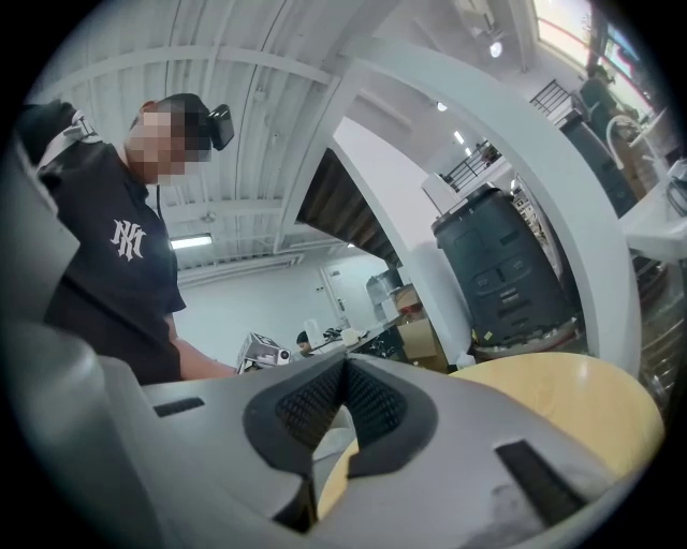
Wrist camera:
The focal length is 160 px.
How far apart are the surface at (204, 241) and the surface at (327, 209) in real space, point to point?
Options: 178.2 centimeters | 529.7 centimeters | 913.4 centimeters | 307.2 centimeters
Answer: 178.2 centimeters
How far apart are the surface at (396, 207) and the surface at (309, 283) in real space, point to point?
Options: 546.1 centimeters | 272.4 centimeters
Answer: 272.4 centimeters
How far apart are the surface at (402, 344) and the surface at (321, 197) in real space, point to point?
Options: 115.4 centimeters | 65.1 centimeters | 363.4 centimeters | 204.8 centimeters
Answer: 204.8 centimeters
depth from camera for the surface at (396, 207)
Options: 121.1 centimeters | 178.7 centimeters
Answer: 121.1 centimeters
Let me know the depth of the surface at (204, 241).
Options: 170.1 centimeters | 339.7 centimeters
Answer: 170.1 centimeters
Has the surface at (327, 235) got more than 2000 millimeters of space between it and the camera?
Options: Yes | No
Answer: Yes
